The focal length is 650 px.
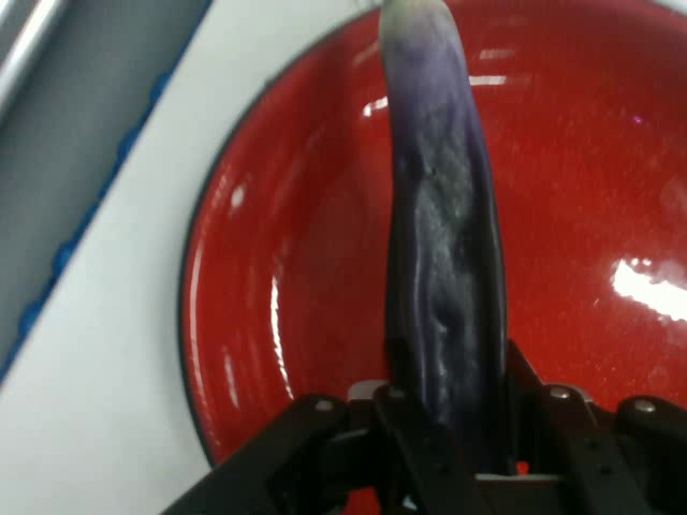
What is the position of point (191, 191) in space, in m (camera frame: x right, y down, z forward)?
(-0.067, -0.029, 0.287)

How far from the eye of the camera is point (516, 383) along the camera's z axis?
15.2cm

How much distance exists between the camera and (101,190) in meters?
0.29

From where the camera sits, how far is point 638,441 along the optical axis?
0.13m

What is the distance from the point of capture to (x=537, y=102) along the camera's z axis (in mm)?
276

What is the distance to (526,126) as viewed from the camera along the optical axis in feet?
0.90

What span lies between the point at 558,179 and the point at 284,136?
11.5 cm

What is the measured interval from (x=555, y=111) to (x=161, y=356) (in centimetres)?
19.7

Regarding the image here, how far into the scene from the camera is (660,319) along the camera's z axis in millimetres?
259

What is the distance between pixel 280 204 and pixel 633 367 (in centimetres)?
15.6

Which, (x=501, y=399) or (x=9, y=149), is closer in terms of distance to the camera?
(x=501, y=399)

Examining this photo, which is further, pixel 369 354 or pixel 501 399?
pixel 369 354

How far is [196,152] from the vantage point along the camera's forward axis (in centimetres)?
29.0

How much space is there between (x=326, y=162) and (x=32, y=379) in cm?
15.7

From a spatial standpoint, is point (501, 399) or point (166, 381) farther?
point (166, 381)

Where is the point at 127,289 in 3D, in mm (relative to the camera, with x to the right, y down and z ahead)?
(-94, 14, 284)

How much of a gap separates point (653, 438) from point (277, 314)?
166 mm

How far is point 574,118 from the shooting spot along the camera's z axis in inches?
10.78

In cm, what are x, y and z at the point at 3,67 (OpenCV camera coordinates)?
(-15.6, -8.7, 29.9)

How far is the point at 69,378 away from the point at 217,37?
165 millimetres

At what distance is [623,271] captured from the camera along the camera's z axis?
0.26 m
